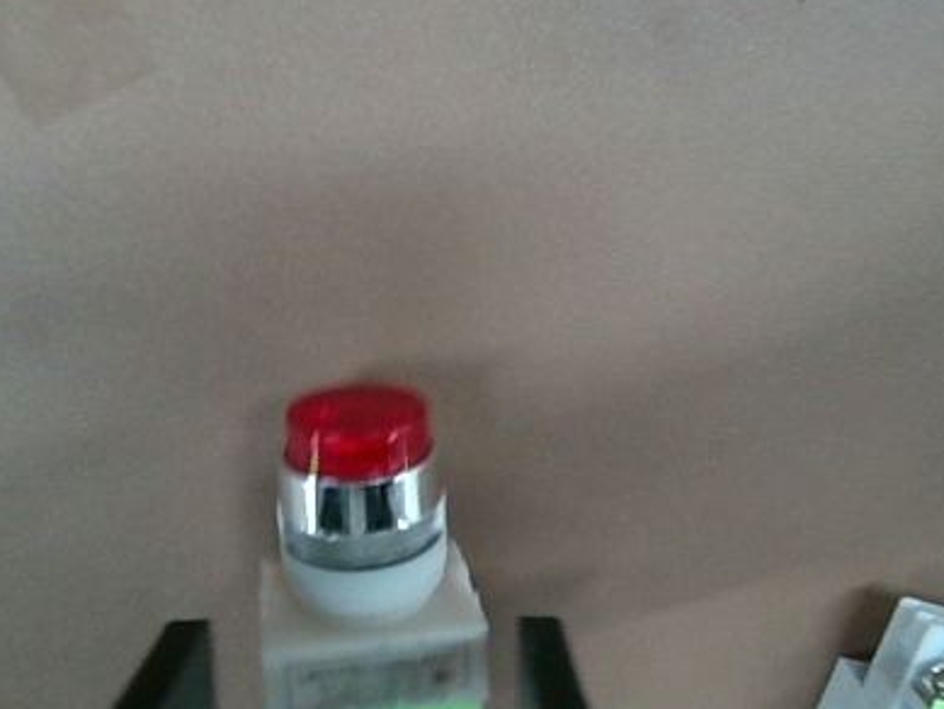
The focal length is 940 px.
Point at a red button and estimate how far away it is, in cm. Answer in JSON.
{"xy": [350, 433], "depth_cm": 14.9}
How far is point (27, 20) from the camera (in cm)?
15.1
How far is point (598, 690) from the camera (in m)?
0.185
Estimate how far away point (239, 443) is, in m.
0.170
